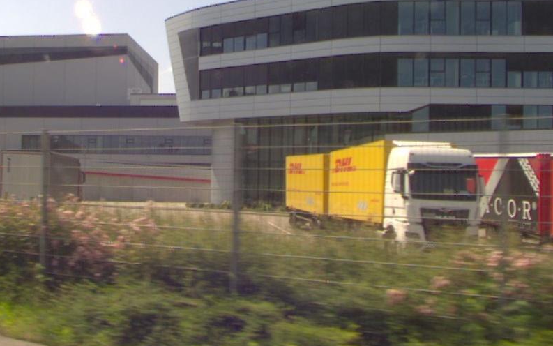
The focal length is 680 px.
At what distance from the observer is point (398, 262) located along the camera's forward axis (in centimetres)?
728

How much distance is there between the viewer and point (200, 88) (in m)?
66.2

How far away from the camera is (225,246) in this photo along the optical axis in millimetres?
7445

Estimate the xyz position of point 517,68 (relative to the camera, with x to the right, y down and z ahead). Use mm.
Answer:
(18735, -8055, 58222)

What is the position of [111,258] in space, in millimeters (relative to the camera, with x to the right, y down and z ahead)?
(-1876, 941, 7628)

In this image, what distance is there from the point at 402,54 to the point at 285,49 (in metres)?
9.95

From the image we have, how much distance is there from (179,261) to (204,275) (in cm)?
37

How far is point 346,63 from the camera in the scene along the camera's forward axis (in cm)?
5852

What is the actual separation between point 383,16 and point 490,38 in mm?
8467

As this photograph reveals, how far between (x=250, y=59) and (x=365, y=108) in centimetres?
1182

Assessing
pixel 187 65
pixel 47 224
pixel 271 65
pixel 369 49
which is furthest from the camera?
pixel 187 65

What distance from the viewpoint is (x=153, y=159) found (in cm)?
729

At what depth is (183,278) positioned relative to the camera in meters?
7.08

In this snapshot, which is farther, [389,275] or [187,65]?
[187,65]

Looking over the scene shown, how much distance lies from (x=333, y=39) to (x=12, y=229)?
52.9 meters

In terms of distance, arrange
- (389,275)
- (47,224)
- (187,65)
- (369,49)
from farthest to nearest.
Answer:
(187,65) → (369,49) → (47,224) → (389,275)

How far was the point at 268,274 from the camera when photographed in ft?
22.8

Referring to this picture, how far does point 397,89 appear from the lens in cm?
5733

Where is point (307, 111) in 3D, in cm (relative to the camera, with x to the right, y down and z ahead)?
(243, -506, 5998)

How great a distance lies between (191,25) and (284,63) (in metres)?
11.6

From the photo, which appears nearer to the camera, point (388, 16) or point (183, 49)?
point (388, 16)

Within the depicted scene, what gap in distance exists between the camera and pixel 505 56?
58123mm

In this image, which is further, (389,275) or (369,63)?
(369,63)
